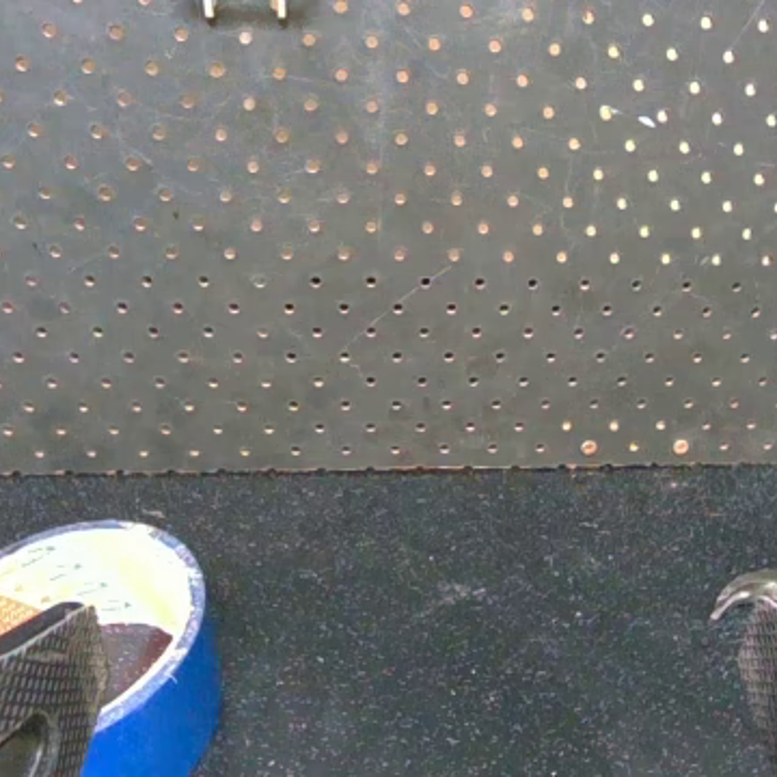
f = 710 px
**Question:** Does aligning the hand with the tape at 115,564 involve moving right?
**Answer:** no

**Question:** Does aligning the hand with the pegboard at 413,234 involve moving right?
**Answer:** no

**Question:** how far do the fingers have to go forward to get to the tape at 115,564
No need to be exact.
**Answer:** 13 centimetres

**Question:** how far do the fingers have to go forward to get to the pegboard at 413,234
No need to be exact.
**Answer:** 24 centimetres

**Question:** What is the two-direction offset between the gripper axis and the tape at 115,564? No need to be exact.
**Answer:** 12 centimetres to the left / 11 centimetres down

